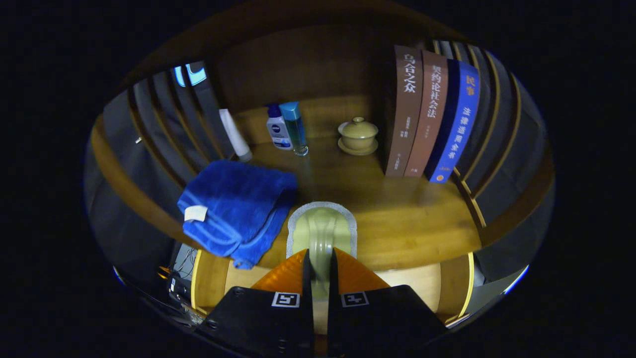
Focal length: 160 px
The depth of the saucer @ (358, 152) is 32 centimeters.
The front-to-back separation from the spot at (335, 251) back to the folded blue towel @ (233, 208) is 8 centimeters.
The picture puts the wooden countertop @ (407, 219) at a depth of 22 centimeters.
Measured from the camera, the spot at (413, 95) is 16 centimeters away.
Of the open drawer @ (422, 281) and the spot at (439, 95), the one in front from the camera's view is the spot at (439, 95).
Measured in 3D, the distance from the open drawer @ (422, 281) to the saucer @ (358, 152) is 34 centimeters.
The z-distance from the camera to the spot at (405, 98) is 16 centimeters.
